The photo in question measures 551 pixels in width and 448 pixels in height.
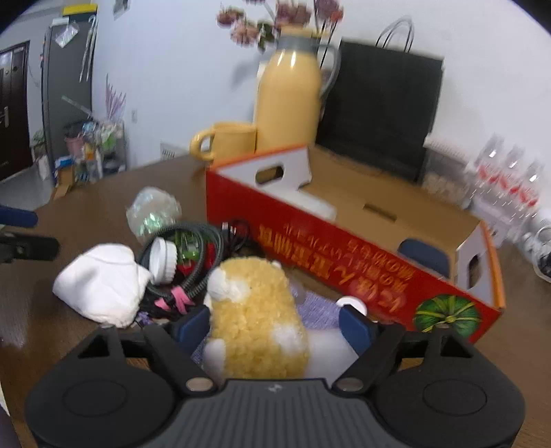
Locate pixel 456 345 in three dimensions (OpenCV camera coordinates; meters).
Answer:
(0.063, 0.034, 0.069)

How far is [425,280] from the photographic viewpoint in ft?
0.57

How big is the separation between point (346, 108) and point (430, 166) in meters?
0.23

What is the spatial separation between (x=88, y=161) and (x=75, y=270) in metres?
1.93

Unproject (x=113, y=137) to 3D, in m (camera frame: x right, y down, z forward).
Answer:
(-1.074, -0.733, 1.327)

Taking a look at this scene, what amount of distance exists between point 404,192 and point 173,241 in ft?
1.10

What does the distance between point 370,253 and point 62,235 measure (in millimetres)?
370

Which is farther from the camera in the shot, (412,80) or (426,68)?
(412,80)

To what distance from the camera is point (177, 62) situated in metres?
0.90

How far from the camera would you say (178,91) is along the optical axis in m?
0.98

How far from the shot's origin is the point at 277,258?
0.878ft

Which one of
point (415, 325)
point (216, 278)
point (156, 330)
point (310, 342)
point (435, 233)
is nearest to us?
point (156, 330)

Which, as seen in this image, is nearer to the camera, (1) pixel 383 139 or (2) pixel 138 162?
(1) pixel 383 139

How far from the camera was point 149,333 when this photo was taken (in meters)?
0.08

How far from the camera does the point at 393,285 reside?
0.636ft

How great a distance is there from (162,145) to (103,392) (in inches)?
56.89

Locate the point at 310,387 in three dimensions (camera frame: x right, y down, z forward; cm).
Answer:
(0.8, 3.3, 5.5)

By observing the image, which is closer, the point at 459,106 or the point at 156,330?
the point at 156,330

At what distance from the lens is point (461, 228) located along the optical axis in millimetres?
321

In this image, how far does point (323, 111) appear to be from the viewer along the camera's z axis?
1.826 feet

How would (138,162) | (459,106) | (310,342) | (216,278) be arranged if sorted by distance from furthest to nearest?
(138,162) > (459,106) > (216,278) > (310,342)

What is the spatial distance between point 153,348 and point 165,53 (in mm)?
1417

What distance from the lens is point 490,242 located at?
230 millimetres
